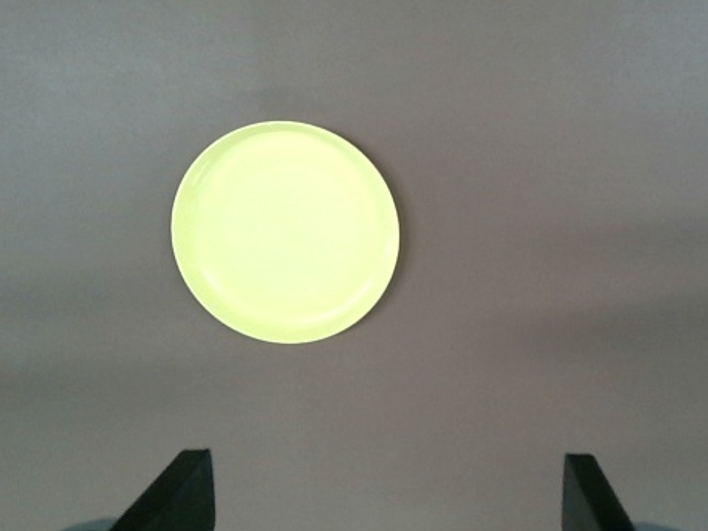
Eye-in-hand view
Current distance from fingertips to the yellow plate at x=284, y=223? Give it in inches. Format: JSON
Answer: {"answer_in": 14.3}
